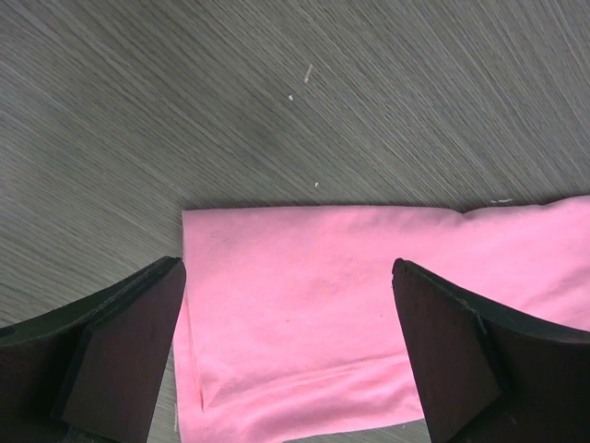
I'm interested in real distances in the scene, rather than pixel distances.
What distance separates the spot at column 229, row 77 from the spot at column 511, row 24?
Close to 0.200 m.

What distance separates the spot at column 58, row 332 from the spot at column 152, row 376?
Close to 0.052 m.

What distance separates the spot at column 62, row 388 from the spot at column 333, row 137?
Close to 0.195 m.

